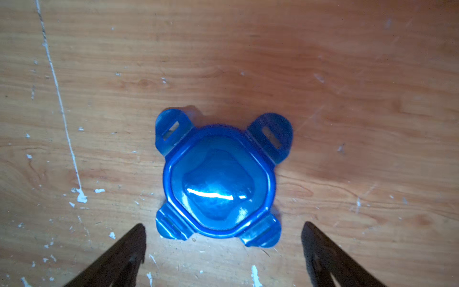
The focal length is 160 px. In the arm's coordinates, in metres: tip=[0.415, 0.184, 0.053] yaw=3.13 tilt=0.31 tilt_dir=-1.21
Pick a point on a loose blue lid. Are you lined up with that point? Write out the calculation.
Loose blue lid: pixel (218, 184)
Where the gripper would land: (229, 205)
Offset right in the picture ≈ -0.008 m
Offset up in the picture ≈ 0.016 m
Picture right, in the arm's axes = (cos(yaw), sin(yaw)) = (cos(3.13), sin(3.13)) = (-1.000, 0.012)
Picture up, in the arm's axes = (-sin(yaw), cos(yaw)) = (-0.012, -1.000)
Move = offset right × picture right + offset up × picture up = -0.008 × (-1.000, 0.012) + 0.016 × (-0.012, -1.000) = (0.008, -0.016) m
Target = tip + move = (0.415, 0.184) + (0.008, -0.016) = (0.423, 0.168) m
Length of the move = √(0.008² + (-0.016)²) = 0.018 m
Lined up (within 0.02 m)? 0.018 < 0.02, so yes
